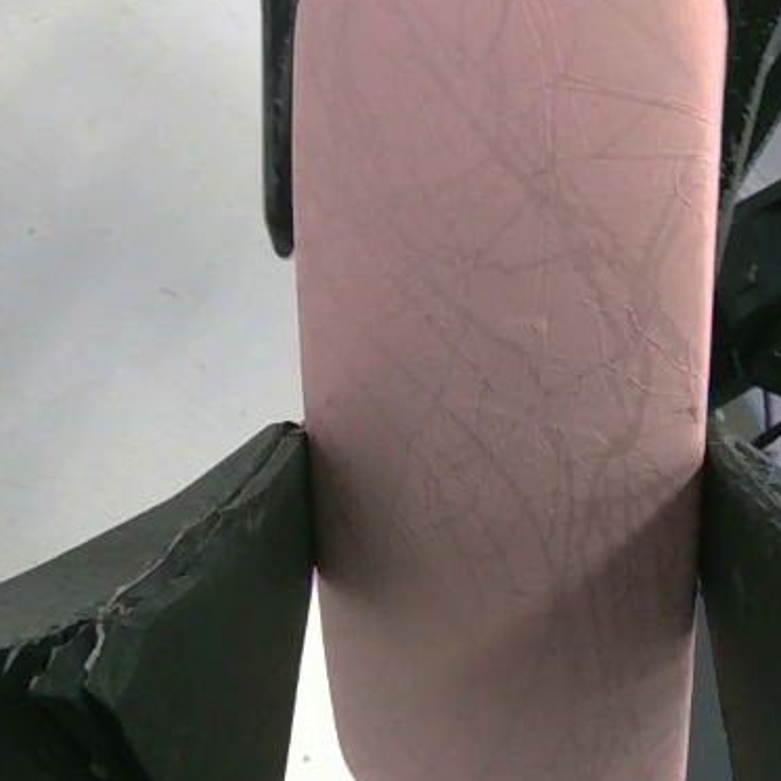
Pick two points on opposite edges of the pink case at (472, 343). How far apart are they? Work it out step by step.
Real span ≈ 5.5 cm
Edge pixels: (302, 338), (708, 351)
Span in pixels = √((708 − 302)² + (351 − 338)²) = 406 px
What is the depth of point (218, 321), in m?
0.379
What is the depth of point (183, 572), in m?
0.086
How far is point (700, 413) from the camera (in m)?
0.125
